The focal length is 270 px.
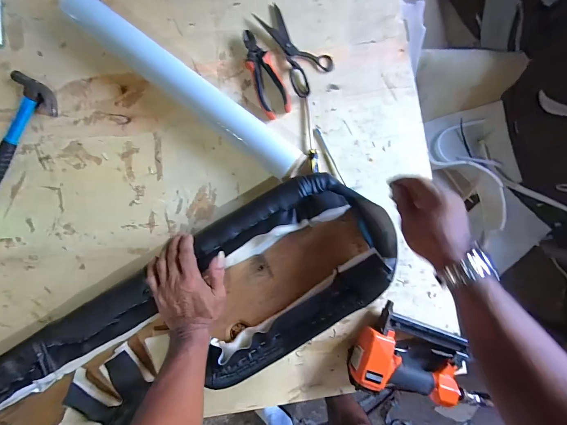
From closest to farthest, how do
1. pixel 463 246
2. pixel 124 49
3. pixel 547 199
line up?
1. pixel 463 246
2. pixel 124 49
3. pixel 547 199

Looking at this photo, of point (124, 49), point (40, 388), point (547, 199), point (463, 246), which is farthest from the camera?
point (547, 199)

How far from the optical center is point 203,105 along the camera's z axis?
0.494 m

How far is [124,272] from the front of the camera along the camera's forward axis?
54.3 cm

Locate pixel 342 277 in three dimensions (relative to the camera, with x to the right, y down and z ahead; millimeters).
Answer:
(94, 103, 426)

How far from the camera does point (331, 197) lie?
16.67 inches

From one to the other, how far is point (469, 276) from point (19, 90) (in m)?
0.814

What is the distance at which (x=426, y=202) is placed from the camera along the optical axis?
336mm

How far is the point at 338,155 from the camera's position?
0.534m

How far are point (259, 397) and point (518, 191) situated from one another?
1.088m

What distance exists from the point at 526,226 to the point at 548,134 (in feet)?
1.081

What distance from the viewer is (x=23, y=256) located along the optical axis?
0.533 meters

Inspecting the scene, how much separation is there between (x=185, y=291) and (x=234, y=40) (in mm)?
475

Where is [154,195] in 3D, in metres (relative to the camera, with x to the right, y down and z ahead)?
(-0.257, -0.034, 0.538)

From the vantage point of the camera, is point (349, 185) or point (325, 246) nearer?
point (325, 246)

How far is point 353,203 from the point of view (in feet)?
1.433

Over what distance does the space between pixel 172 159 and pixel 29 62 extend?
33.5 cm

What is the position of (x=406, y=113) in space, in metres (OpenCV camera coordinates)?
(0.241, -0.194, 0.526)

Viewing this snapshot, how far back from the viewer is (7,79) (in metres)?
0.517

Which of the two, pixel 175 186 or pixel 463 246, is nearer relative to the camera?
pixel 463 246

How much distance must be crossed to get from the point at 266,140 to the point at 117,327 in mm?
409

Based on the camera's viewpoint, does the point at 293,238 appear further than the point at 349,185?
No

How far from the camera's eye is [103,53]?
0.515 metres
